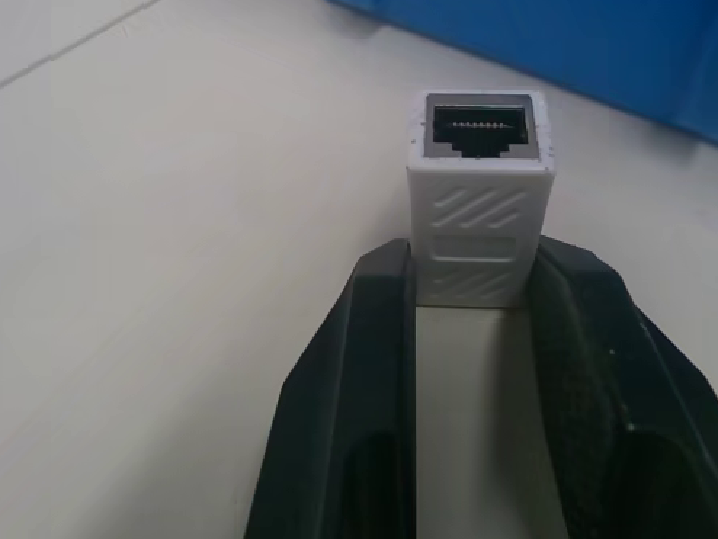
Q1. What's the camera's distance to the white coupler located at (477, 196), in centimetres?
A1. 8.1 cm

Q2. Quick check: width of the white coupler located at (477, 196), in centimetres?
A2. 1.9 cm

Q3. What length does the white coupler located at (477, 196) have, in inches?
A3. 1.4 in

